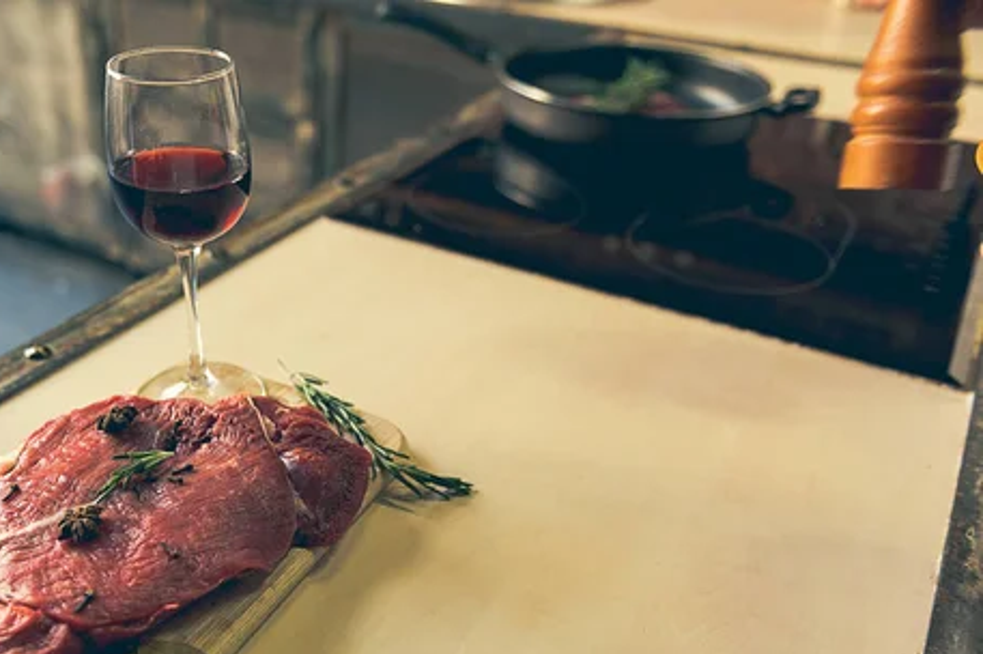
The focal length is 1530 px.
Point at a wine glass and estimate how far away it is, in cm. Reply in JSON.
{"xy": [179, 181], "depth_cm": 79.3}
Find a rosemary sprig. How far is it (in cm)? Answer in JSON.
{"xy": [373, 446], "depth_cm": 81.4}
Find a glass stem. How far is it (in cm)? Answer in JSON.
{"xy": [192, 315], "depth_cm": 84.8}
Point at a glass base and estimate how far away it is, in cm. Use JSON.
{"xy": [205, 388], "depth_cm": 86.2}
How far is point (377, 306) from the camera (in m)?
0.995
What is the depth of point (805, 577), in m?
0.768
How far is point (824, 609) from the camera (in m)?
0.748
